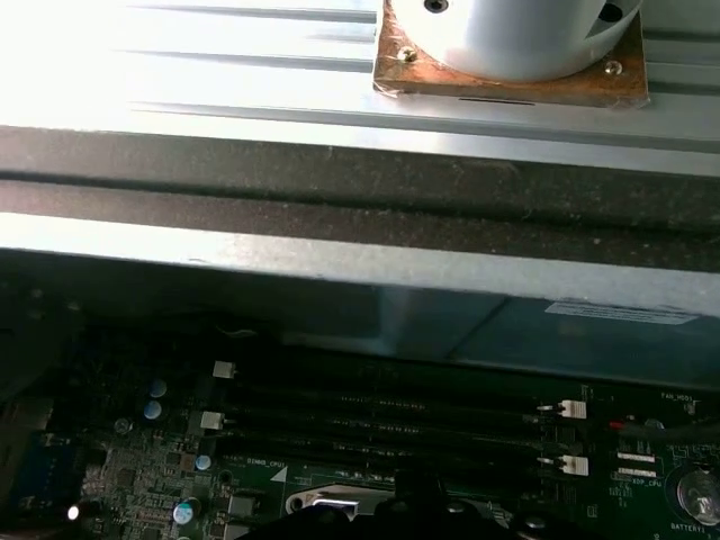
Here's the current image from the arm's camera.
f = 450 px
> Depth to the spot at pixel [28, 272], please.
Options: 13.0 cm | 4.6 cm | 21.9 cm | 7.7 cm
13.0 cm
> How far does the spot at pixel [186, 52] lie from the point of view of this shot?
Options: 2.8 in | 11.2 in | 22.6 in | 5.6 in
11.2 in
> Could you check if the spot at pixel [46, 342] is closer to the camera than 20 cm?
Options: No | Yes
Yes
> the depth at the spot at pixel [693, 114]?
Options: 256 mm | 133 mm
256 mm
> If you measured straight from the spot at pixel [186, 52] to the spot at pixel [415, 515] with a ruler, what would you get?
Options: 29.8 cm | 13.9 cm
29.8 cm
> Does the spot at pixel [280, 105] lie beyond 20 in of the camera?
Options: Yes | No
No
